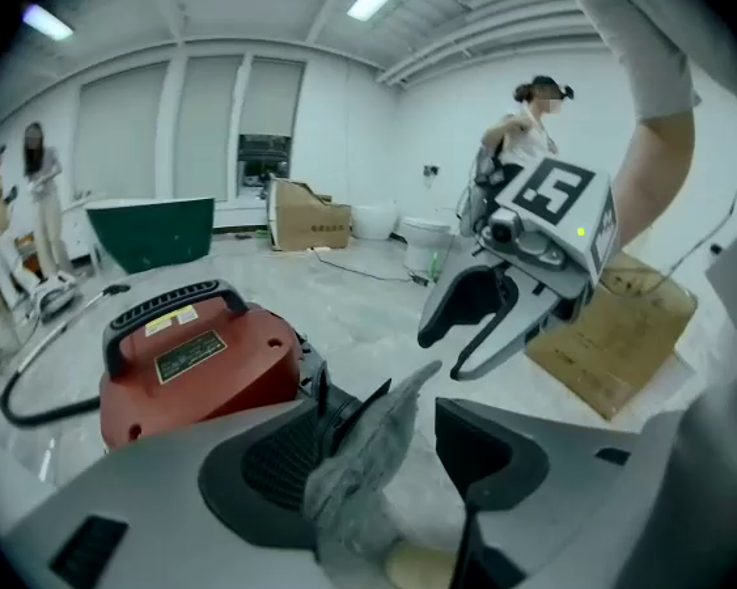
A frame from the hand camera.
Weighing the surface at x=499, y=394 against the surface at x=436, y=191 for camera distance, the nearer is the surface at x=499, y=394.
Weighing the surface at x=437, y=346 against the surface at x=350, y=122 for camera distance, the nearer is the surface at x=437, y=346.
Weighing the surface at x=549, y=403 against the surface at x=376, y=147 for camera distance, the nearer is the surface at x=549, y=403.
